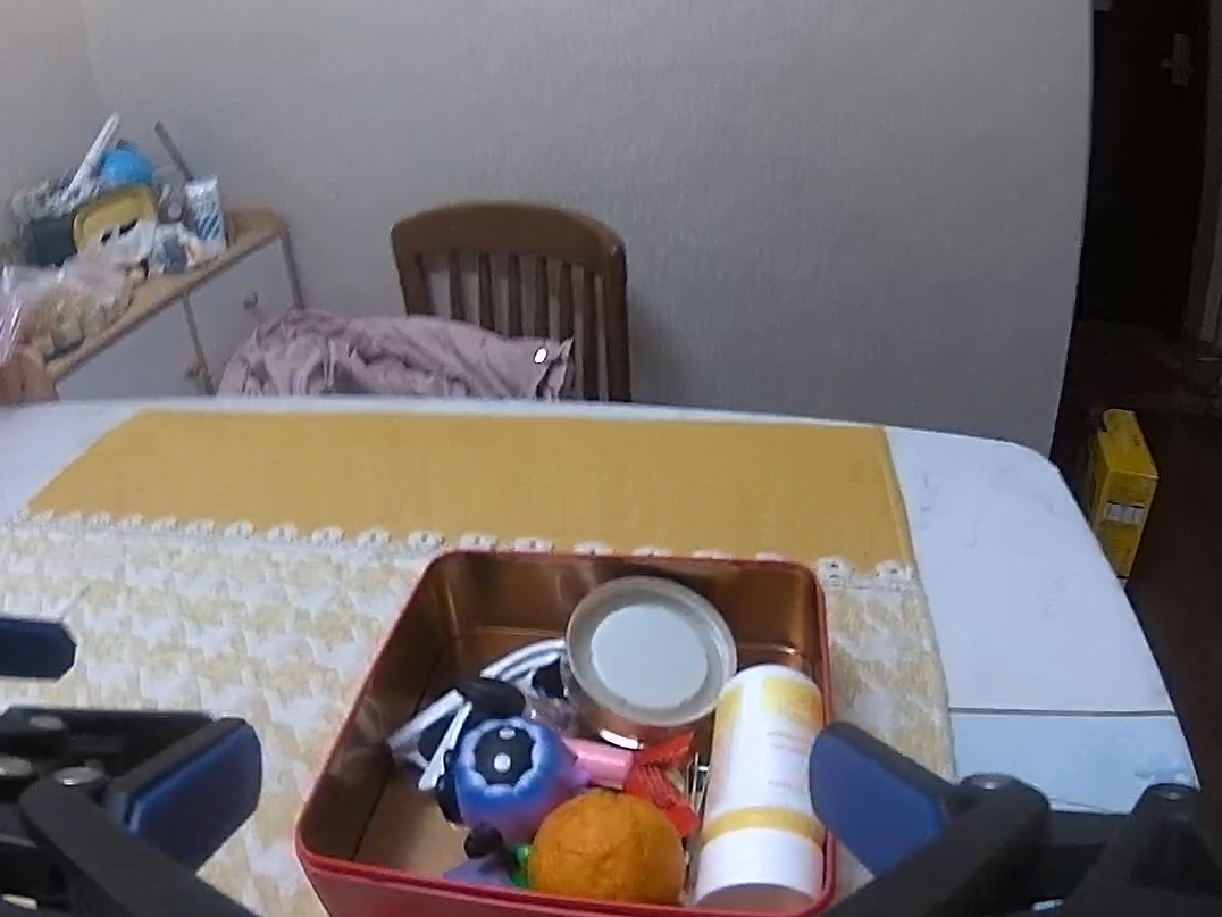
From where this photo was taken, how far away is the white-and-yellow bottle? In inches, please. Digits only. -> 11.0
The round jar: how wide? In inches, please. Digits only. -> 3.0
camera to the round jar distance pls
In inches, please. Digits only. -> 14.3
